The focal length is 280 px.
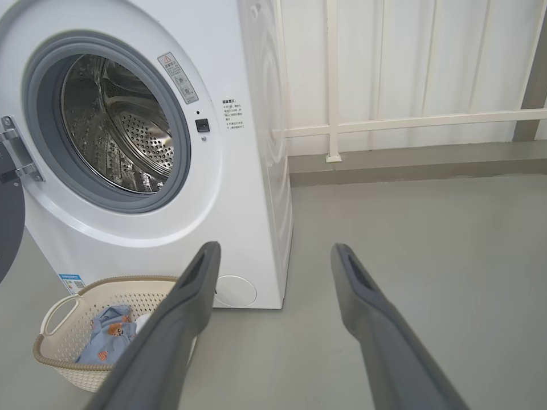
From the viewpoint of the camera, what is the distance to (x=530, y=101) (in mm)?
1119

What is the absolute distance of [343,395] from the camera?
505mm

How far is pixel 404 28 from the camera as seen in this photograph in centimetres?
107.2

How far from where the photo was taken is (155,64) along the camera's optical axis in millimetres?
446

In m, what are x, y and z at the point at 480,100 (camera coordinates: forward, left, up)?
(1.155, -0.838, 0.424)

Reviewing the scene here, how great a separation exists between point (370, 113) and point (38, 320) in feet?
4.488

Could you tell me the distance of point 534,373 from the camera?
0.490 meters

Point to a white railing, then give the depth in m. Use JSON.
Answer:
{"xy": [444, 119], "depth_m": 1.170}

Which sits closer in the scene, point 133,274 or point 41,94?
point 41,94

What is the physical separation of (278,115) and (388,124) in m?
0.699

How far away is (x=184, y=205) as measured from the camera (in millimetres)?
571

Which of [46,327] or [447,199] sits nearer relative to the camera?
[46,327]

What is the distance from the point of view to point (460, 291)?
2.186 feet

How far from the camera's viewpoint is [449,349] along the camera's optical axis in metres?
0.551

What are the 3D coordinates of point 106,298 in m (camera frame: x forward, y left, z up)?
(0.666, 0.397, -0.223)

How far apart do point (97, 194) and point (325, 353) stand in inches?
22.78

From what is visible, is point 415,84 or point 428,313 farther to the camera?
point 415,84

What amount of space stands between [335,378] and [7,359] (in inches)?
30.22
